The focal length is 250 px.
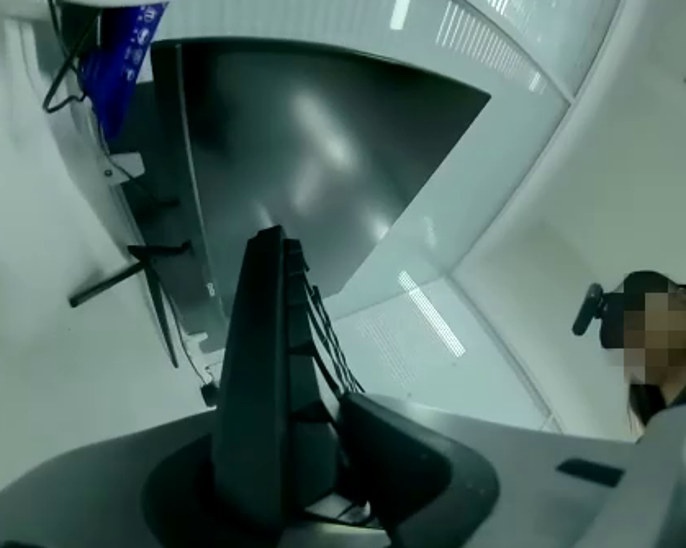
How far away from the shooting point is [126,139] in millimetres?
225

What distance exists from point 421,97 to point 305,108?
0.416ft

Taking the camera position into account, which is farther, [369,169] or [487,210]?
[487,210]

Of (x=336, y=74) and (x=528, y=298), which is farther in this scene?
(x=528, y=298)

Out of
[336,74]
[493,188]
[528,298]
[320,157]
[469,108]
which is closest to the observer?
[336,74]

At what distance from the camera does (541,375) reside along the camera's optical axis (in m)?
1.402

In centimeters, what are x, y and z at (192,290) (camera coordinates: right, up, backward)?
(-33.5, -3.6, -49.2)

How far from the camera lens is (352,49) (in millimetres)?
144

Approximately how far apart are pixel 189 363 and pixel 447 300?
5.022 feet

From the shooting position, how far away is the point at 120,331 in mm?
207

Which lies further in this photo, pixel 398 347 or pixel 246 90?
pixel 398 347

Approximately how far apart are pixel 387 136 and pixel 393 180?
9.4cm

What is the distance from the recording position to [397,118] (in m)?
0.227

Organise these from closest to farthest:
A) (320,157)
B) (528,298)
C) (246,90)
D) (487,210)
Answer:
(246,90) → (320,157) → (487,210) → (528,298)

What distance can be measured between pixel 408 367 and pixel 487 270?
1057 millimetres

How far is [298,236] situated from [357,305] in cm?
98.7

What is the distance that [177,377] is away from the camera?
0.381 meters

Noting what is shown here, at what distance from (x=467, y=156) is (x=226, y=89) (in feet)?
2.802

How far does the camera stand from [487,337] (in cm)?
149.8

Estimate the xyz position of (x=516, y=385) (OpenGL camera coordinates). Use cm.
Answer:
(110.6, -69.2, -133.3)

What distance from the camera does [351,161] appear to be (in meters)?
0.253

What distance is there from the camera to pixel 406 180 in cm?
35.3

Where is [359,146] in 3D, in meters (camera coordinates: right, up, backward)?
(0.018, 0.131, -0.239)
